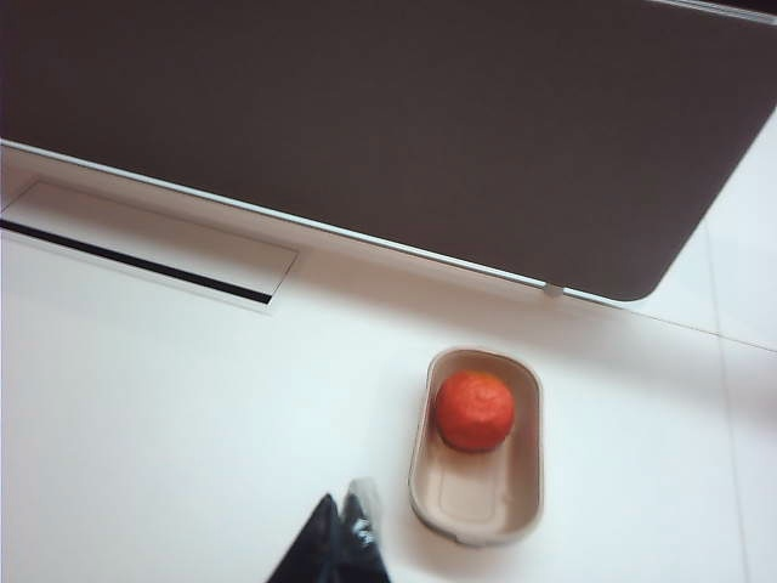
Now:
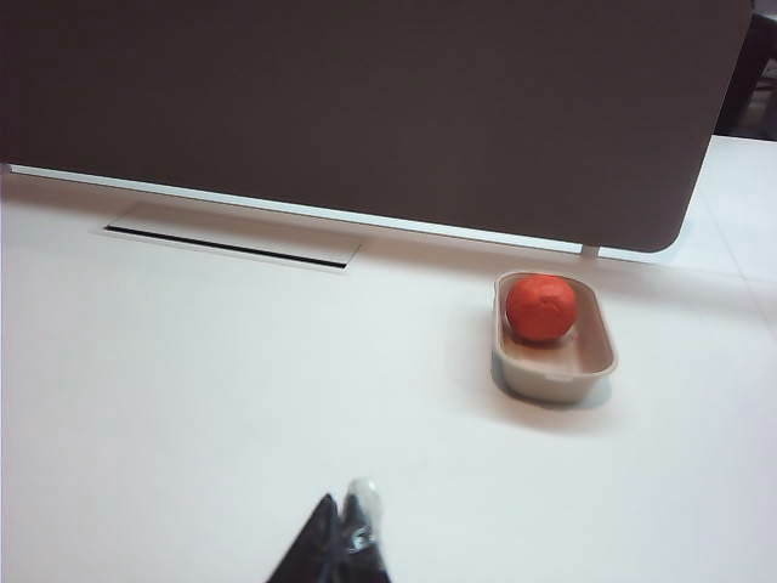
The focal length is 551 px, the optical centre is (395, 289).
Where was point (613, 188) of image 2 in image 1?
[587, 239]
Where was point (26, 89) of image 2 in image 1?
out of view
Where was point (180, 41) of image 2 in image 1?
out of view
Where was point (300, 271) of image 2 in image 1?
[213, 307]
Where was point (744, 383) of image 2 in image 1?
[686, 511]
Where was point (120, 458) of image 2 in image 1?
out of view
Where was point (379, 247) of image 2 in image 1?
[313, 266]
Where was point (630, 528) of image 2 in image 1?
out of view
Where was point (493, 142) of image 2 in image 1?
[448, 173]
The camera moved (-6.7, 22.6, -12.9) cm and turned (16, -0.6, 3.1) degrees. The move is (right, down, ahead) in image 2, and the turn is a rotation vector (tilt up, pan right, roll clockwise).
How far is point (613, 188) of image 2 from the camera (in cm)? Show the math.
Match in image 1: (587, 239)
Lens distortion: small
With the camera's turn undone = (587, 239) rotated by (-16, 0.6, -3.1) degrees = (597, 384)
Disparity in y = 384 − 188 = 196 px
Pixels from centre = 384 − 289 = 95 px
Depth = (focal length × move down − pixels from centre × move ahead) / disparity = (551 × 22.6 − 95 × (-12.9)) / 196 = (12452.6 − (-1225.5)) / 196 = 13678.1 / 196 = 69.8 cm
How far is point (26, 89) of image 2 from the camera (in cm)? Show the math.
Match in image 1: out of view, so can't triangulate
Depth by eye ≈ 84.9 cm
